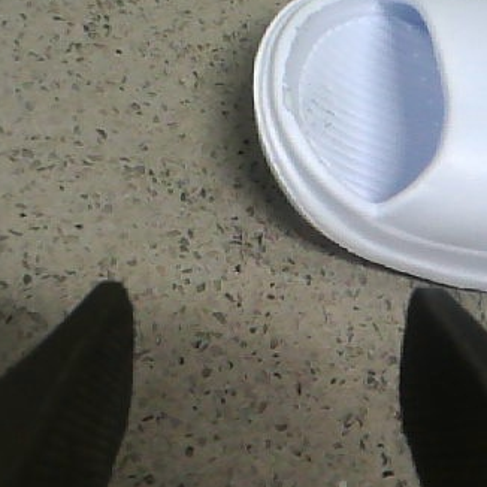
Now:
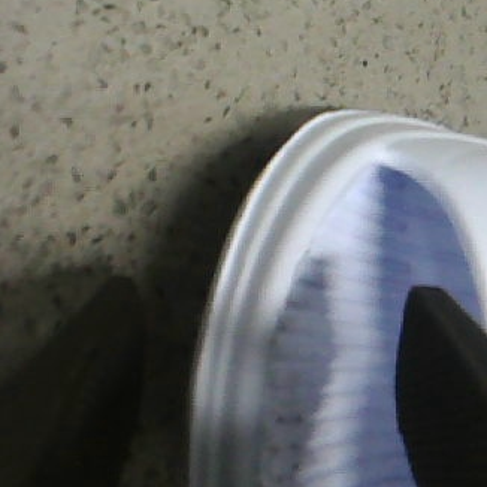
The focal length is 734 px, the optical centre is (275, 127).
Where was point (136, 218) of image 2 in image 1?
[236, 43]
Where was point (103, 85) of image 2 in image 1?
out of view
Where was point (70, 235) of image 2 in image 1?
[198, 45]
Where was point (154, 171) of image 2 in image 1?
[245, 23]
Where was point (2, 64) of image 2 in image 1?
out of view
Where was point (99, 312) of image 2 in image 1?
on the gripper
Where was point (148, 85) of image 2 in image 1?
out of view
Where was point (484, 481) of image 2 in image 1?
on the gripper
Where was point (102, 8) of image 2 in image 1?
out of view
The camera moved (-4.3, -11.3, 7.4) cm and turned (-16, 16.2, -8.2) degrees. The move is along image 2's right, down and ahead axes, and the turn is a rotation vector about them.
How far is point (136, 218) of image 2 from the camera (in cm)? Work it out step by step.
In image 1: (236, 43)
Lens distortion: small
Without the rotation = (236, 43) rotated by (16, -16.2, 8.2) degrees = (37, -212)
Shift in y = -212 - 218 = -430 px
Pixels from centre = -212 - 127 = -339 px
Depth = (focal length * move down - pixels from centre * move ahead) / shift = (734 * (-11.3) - (-339) * 7.4) / (-430) = (-8294.2 - (-2508.6)) / (-430) = -5785.6 / (-430) = 13.5 cm
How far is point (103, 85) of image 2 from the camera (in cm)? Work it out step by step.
In image 1: out of view, so can't triangulate
Estimated depth: about 13.5 cm
